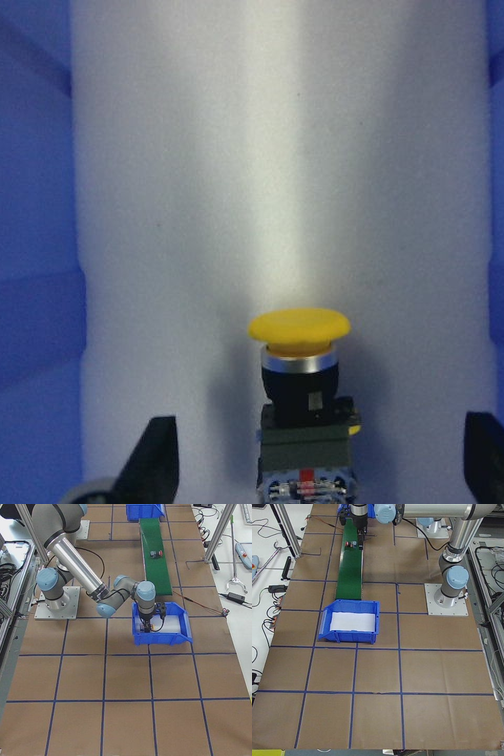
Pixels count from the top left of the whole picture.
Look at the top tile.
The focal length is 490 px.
In the approach direction, what's the distance between the fingertips and the yellow-capped button at [302, 395]?
1.4 centimeters
How far do I need to slide sideways to line up with the yellow-capped button at [302, 395]?
Left by 0.5 centimeters
